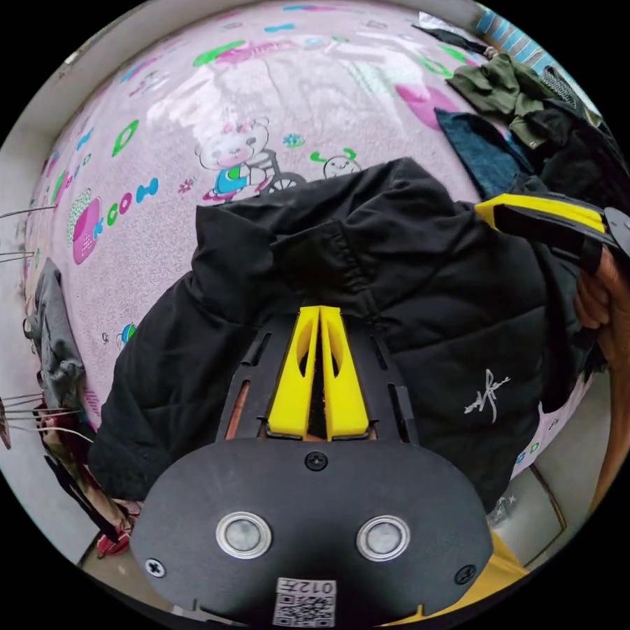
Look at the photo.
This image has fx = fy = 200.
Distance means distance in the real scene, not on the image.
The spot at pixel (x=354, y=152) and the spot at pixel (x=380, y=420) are 0.305 meters apart.
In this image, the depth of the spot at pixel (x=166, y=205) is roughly 0.225 meters.
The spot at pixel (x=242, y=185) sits 0.223 meters from the camera.
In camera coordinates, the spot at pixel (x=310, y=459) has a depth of 0.048 meters.
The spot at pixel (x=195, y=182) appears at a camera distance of 0.222 meters.
